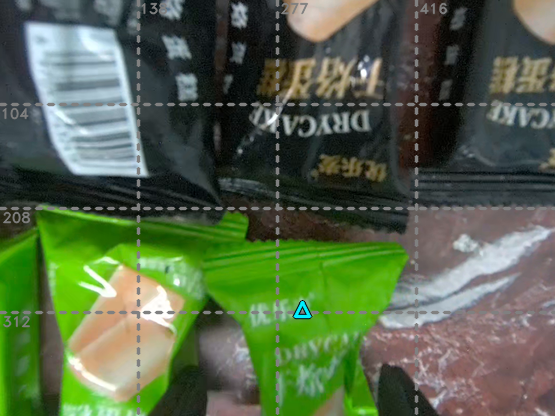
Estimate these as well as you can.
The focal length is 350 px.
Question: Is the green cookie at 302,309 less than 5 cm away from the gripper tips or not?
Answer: Yes

